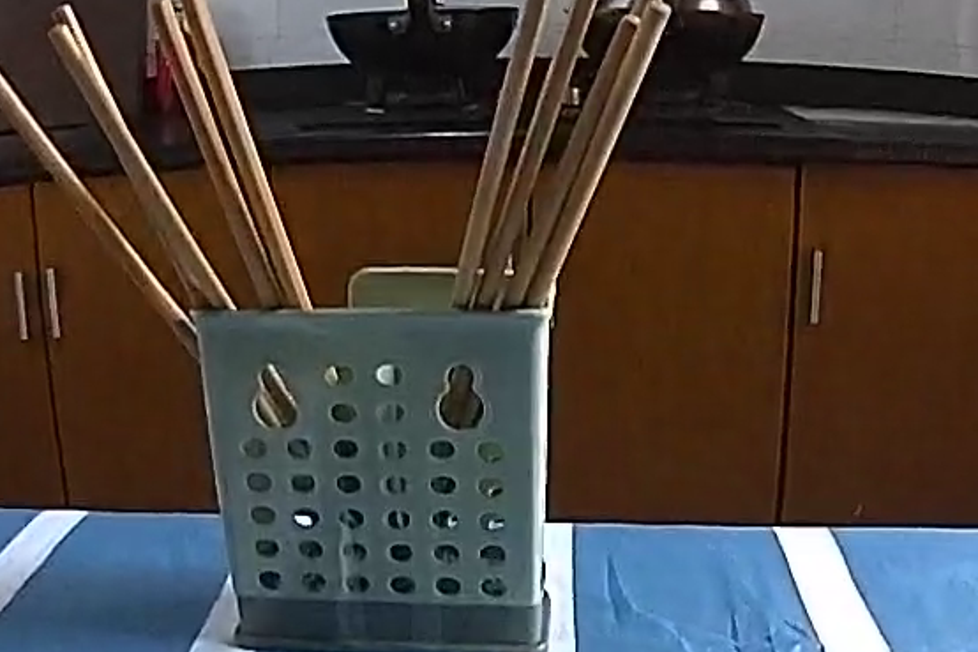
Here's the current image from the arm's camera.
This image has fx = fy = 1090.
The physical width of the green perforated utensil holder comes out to 130 millimeters.
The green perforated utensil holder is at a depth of 403 millimeters.
